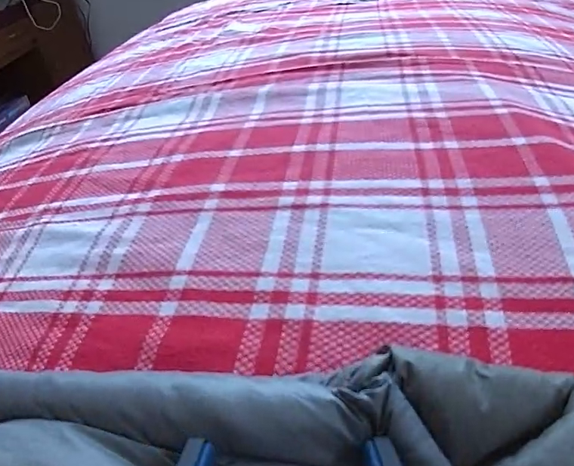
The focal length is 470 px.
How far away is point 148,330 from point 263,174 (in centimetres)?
11.2

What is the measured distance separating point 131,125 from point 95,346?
23.8cm

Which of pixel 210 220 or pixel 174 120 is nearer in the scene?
pixel 210 220

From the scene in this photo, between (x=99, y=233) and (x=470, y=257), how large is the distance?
0.181 m

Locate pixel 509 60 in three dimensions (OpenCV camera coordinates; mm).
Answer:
(193, -163, 361)

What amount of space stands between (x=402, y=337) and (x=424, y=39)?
0.383 metres

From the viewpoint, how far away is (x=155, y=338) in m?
0.164

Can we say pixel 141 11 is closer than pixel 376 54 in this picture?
No

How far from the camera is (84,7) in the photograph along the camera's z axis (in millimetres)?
1802

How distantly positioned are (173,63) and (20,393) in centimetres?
46.3

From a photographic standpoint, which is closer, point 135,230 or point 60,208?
point 135,230

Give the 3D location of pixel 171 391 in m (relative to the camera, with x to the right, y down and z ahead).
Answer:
(-0.032, 0.043, 0.120)

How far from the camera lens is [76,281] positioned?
202mm

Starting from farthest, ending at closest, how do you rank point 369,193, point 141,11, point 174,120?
point 141,11
point 174,120
point 369,193

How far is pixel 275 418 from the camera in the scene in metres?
0.113

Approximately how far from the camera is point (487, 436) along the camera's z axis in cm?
10.4

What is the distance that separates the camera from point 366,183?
0.226m

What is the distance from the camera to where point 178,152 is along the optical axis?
0.291 metres

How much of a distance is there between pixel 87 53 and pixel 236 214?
205.6cm

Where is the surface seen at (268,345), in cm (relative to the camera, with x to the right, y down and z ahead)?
(-0.6, 3.8, 15.3)

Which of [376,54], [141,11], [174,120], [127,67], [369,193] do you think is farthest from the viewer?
[141,11]

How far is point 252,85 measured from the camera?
379 mm

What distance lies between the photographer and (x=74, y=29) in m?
1.770
